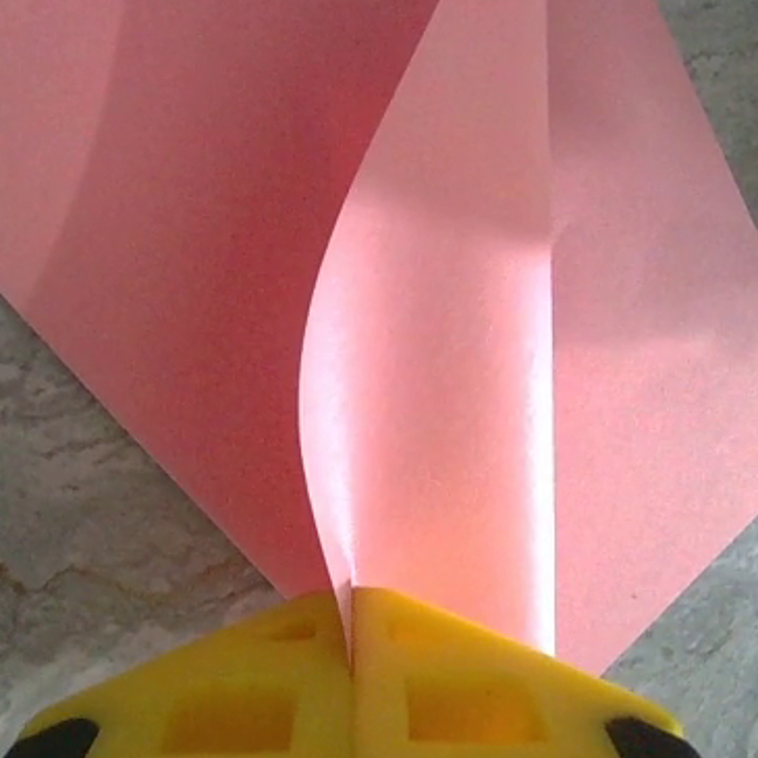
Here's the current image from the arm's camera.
Prompt: Quick sanity check: is the paper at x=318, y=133 closer than 1 in to the end effector tips?
(A) No (B) Yes
Response: A

